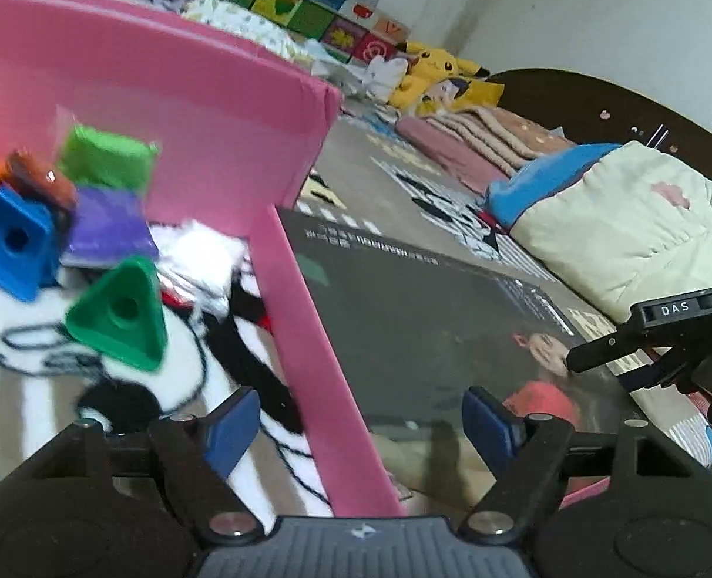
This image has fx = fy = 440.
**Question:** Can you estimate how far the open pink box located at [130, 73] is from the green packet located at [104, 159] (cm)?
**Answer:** Looks like 4.5 cm.

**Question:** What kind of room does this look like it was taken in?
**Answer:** A bedroom

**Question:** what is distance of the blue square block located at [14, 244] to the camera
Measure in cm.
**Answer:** Roughly 14.2 cm.

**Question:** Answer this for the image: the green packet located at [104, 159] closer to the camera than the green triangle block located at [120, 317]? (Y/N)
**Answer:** N

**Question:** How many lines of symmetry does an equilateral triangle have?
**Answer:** An equilateral triangle has three lines of symmetry.

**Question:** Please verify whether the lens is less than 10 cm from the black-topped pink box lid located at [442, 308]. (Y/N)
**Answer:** N

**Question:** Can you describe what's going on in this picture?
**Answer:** A gripper with two dark jaws is held over a bed covered with a cartoon-patterned blanket, where a pink box stands open with a dark printed panel on one side. Colorful plastic blocks and small wrapped packets sit to the left. Folded bedding, a pillow and a yellow plush toy are further back.

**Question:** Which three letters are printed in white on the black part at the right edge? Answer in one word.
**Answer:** DAS

